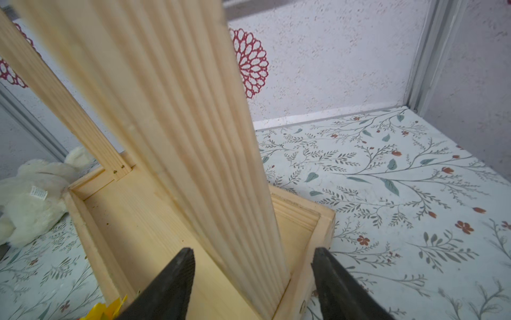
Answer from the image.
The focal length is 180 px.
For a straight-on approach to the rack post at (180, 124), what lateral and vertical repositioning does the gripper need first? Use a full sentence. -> Centering the claw on the rack post at (180, 124) means moving it 2.3 centimetres to the left and 7.1 centimetres up.
